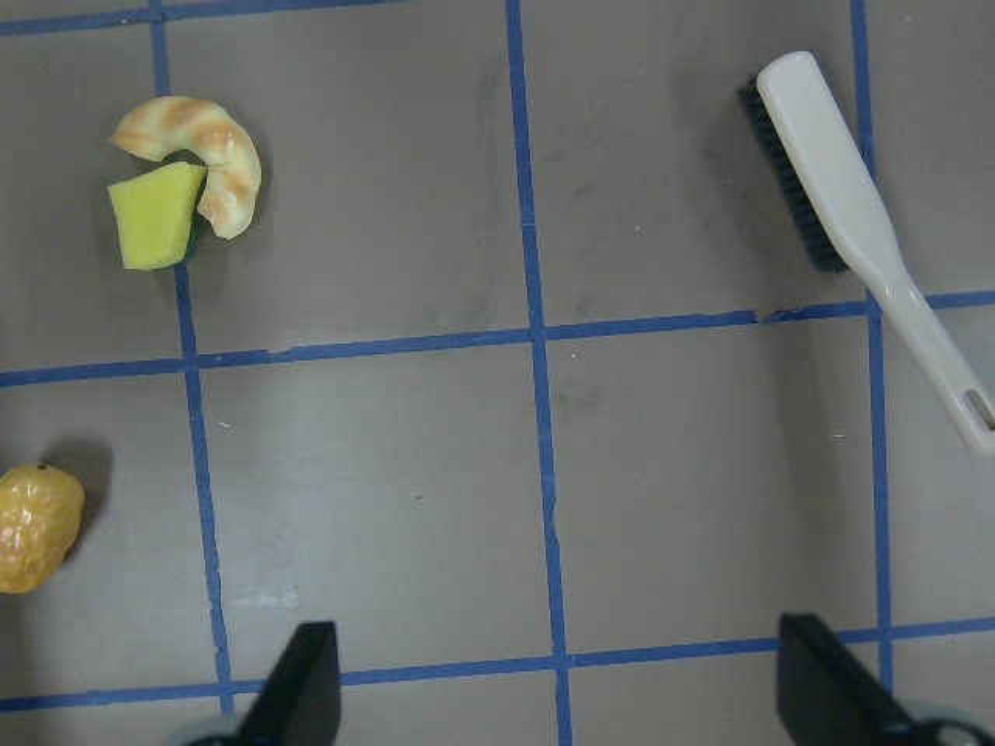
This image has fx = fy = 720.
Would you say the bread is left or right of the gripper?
left

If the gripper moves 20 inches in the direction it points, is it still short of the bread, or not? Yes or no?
No

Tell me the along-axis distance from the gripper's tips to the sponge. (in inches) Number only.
12.9

